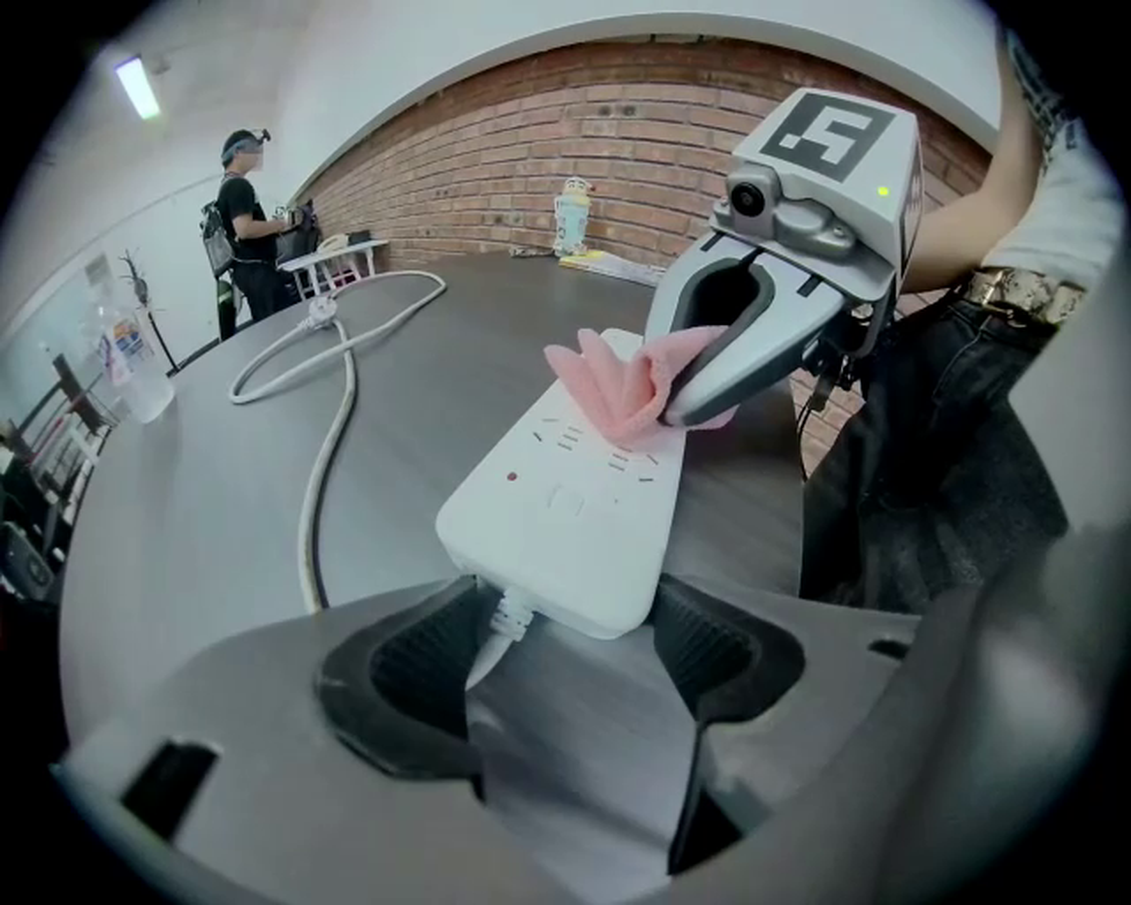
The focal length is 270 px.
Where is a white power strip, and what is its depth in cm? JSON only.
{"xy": [562, 517], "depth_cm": 9.9}
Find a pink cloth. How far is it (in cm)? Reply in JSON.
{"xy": [622, 396], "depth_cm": 11.5}
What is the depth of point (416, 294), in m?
0.359
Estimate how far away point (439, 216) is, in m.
0.923
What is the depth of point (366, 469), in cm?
13.5
